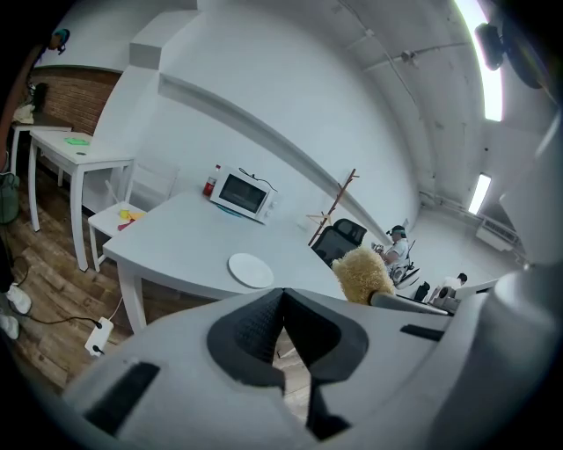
Q: Check whether the distance from the camera to pixel (288, 148) is below 2.1m.
A: yes
Q: What is the depth value of pixel (171, 242)? Tell me briefly.
A: It's roughly 0.30m from the lens.
Q: Which is nearer to us in this shot, pixel (186, 171) or pixel (292, 218)? Tell me briefly.
A: Pixel (186, 171), by the look of it.
